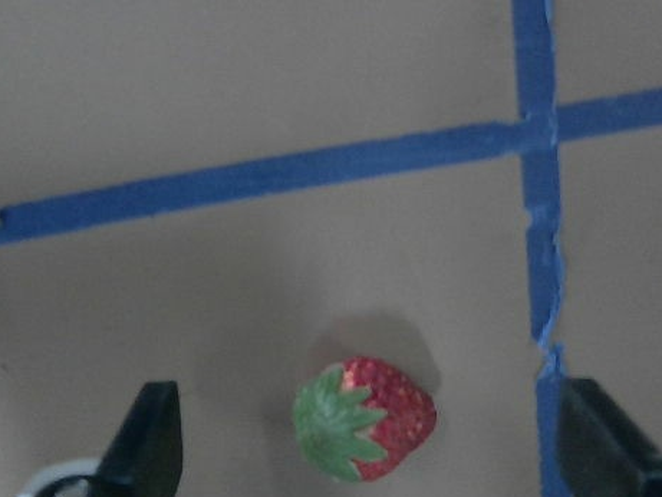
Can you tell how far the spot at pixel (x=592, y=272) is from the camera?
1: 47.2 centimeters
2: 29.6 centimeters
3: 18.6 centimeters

3: 18.6 centimeters

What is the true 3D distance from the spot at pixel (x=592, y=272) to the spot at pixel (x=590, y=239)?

1.0 centimeters

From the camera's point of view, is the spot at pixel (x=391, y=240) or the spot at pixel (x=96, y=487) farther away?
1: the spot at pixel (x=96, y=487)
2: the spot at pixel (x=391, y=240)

2: the spot at pixel (x=391, y=240)

